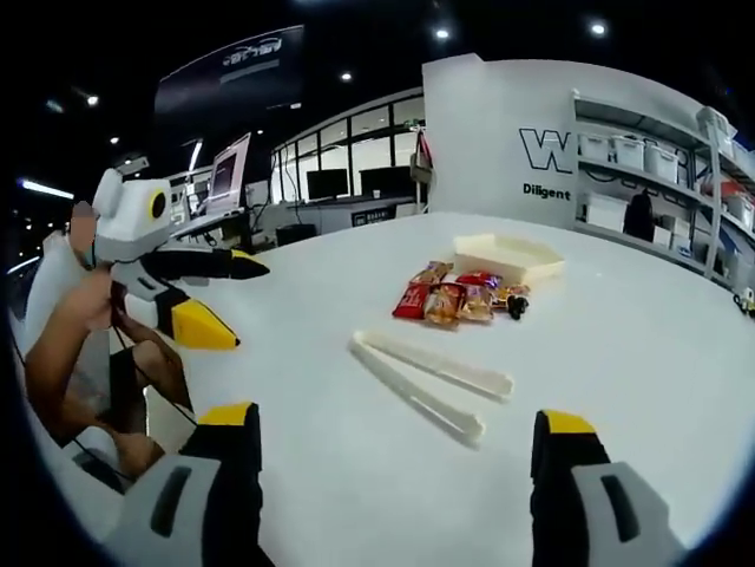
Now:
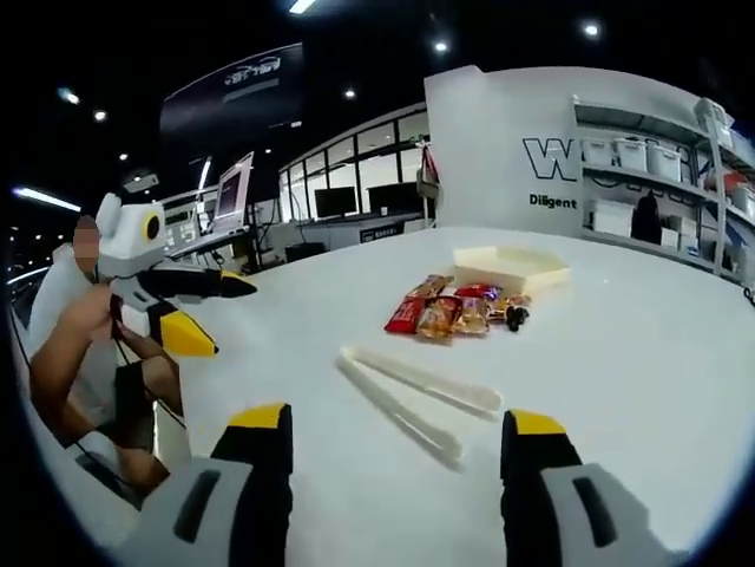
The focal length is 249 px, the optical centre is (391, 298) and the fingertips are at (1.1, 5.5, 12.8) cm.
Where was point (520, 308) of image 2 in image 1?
[521, 298]
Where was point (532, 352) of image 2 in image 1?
[534, 340]
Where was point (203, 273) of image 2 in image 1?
[212, 253]
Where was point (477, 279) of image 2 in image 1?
[477, 267]
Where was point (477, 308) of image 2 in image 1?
[481, 297]
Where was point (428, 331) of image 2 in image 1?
[436, 317]
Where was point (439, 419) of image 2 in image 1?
[455, 402]
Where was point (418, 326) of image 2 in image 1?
[425, 312]
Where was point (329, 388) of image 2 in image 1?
[343, 372]
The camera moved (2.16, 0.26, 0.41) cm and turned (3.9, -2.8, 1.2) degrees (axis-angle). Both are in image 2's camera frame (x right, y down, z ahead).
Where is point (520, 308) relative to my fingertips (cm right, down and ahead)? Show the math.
In image 1: (521, 298)
Lens distortion: too large to triangulate
Estimated depth ≈ 25.4 cm
Right of the camera ≈ 14.6 cm
Down from the camera ≈ 1.1 cm
From the fingertips = (right, down, depth) − fingertips = (14.6, 1.1, 25.4) − (1.1, 5.5, 12.8) = (13.5, -4.4, 12.6) cm
Between the fingers? no
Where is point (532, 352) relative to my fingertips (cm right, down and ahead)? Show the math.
In image 1: (534, 340)
Lens distortion: too large to triangulate
Estimated depth ≈ 19.6 cm
Right of the camera ≈ 12.8 cm
Down from the camera ≈ 4.8 cm
From the fingertips = (right, down, depth) − fingertips = (12.8, 4.8, 19.6) − (1.1, 5.5, 12.8) = (11.7, -0.7, 6.8) cm
Between the fingers? no
